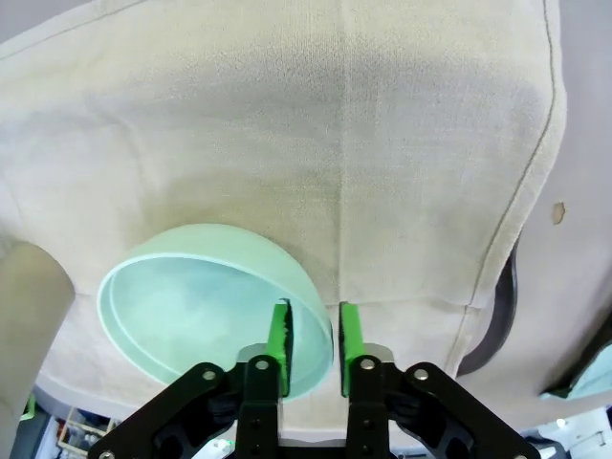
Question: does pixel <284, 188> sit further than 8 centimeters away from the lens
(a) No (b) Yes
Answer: b

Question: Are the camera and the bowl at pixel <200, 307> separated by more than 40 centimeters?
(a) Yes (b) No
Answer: b

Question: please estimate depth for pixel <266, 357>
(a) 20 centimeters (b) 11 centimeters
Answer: b

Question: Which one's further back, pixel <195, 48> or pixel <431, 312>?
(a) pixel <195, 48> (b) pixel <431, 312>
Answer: b

